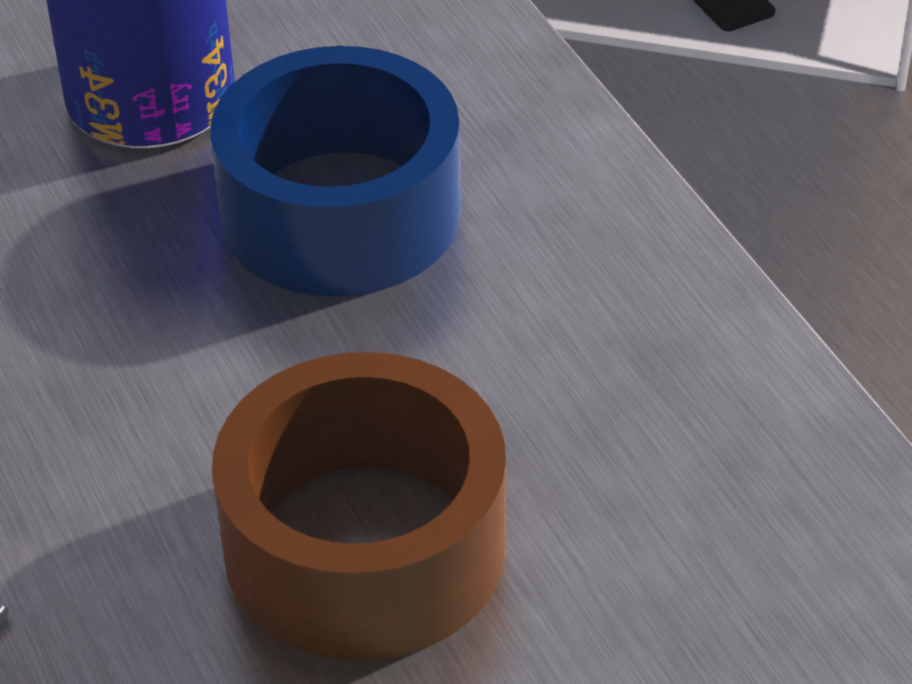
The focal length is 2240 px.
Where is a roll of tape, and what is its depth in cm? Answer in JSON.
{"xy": [337, 220], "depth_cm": 86.3}
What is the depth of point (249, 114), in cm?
90.7
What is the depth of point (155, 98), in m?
0.933
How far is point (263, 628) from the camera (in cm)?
77.6
